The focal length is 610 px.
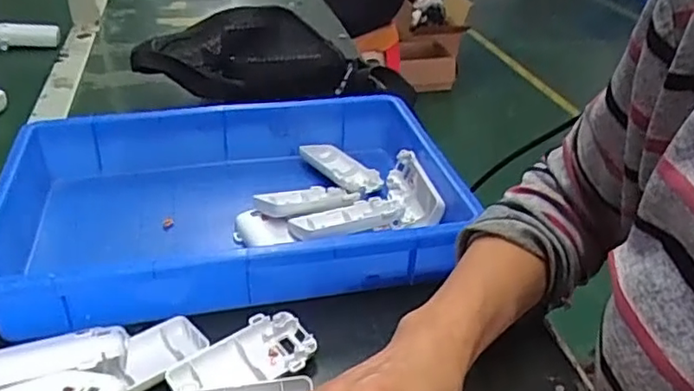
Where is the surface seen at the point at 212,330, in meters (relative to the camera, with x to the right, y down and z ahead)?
(-0.101, 0.101, 0.455)

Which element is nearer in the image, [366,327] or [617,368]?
[617,368]

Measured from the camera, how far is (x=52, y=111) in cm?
78.5

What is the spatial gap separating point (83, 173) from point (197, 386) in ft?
1.023

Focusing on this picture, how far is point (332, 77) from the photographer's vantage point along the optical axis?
0.835m

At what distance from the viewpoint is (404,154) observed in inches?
22.93

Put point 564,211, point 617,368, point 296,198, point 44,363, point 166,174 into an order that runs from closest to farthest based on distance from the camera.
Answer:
point 617,368, point 44,363, point 564,211, point 296,198, point 166,174

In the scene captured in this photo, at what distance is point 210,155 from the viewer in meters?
0.634

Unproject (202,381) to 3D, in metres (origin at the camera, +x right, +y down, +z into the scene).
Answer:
(-0.094, 0.122, 0.396)

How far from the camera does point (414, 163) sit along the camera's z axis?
0.567m

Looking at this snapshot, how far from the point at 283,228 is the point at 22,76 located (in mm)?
793

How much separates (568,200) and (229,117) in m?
0.351

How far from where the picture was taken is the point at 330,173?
60.8 centimetres

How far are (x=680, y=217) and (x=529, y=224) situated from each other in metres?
0.147

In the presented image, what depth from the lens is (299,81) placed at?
81.3 cm

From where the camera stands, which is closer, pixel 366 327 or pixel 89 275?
pixel 89 275

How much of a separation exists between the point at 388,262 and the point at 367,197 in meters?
0.119

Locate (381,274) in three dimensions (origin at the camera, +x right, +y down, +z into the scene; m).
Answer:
(0.026, 0.060, 0.463)

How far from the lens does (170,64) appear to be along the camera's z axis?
0.701 m

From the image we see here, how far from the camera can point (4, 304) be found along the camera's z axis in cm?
39.1

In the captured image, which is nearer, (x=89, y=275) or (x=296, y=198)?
(x=89, y=275)

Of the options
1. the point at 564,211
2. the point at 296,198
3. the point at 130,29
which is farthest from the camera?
the point at 130,29

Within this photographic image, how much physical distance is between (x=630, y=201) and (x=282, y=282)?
0.779ft
